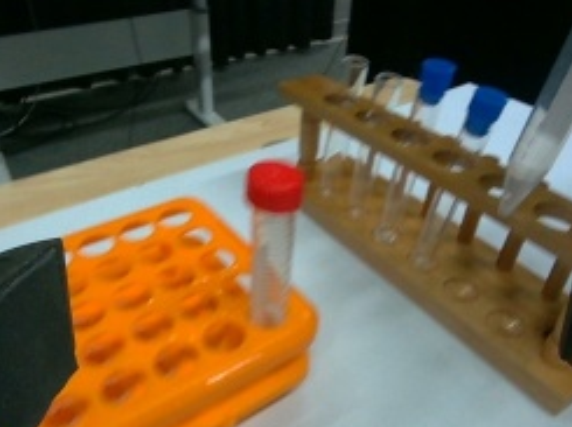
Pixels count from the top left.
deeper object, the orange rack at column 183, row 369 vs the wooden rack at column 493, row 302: the wooden rack
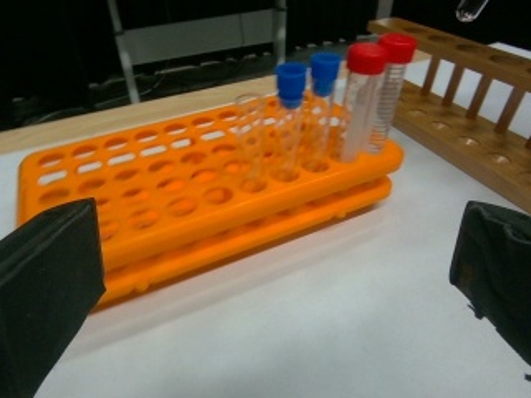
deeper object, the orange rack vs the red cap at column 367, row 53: the orange rack
